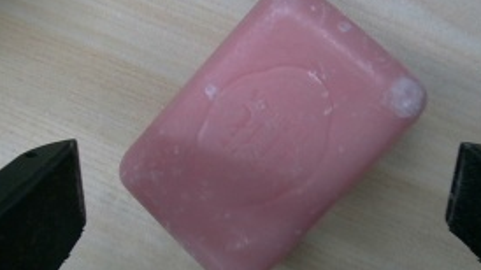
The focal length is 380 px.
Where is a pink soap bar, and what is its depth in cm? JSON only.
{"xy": [271, 130], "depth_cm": 10.1}
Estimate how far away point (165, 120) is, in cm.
10.7
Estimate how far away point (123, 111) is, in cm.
13.8
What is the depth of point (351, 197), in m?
0.13
